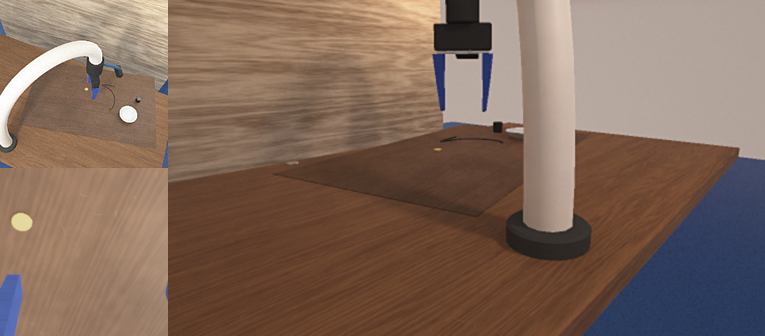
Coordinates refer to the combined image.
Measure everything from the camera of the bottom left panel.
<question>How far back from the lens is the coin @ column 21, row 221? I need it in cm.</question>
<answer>Looks like 23.8 cm.</answer>
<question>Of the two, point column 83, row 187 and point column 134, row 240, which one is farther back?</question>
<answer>Point column 134, row 240 sits farther back.</answer>
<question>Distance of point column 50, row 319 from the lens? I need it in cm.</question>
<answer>Roughly 32.1 cm.</answer>
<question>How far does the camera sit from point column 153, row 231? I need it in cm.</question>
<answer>Roughly 25.1 cm.</answer>
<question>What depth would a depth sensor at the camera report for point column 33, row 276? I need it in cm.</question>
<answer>Depth: 28.0 cm.</answer>
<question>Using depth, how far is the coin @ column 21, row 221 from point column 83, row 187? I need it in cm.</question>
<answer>Estimated: 6.5 cm.</answer>
